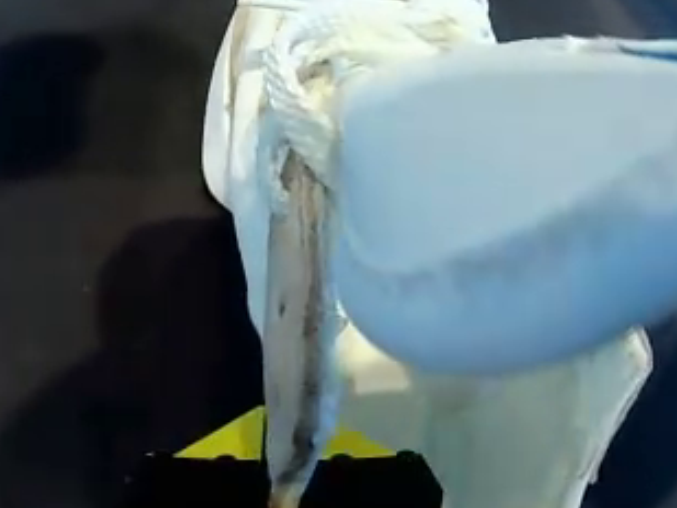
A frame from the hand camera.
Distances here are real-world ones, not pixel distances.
### how far is it the spot at (101, 189) to the spot at (38, 327)
About 2.5 in

### Report the depth value at the spot at (174, 224).
About 6.8 in

### What's the distance from my viewpoint to the spot at (38, 327)?
About 6.2 in

### Range to the spot at (101, 189)?
About 6.6 in

### What's the camera's distance to the spot at (51, 285)?
About 6.3 in

